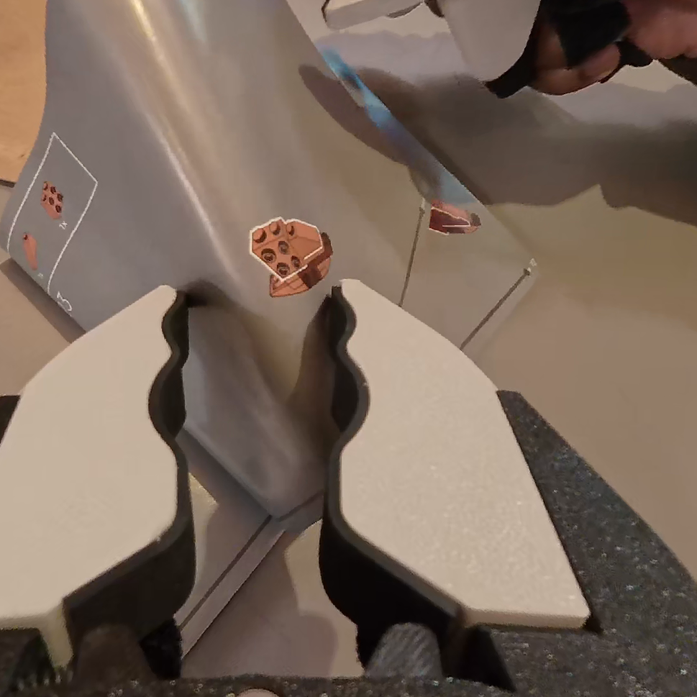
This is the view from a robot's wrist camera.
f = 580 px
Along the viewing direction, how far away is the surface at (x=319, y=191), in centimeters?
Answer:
14.8 cm, roughly.
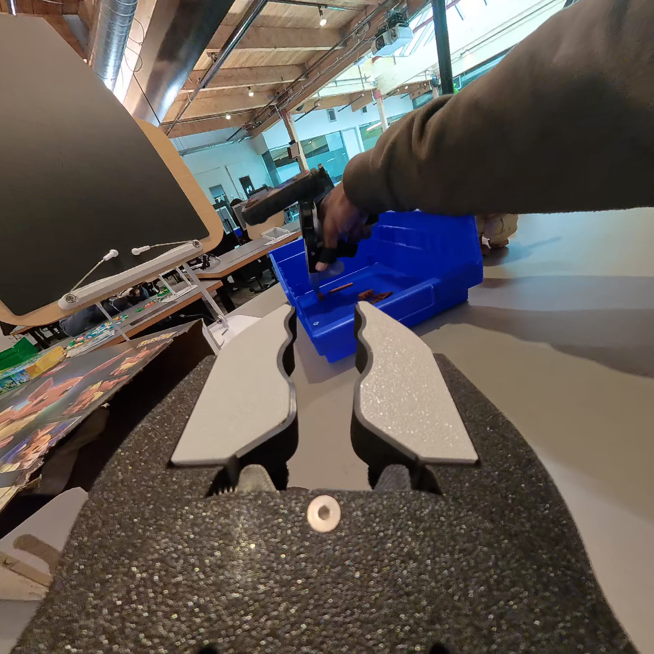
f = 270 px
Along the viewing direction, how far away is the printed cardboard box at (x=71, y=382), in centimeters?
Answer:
33.2 cm, roughly.
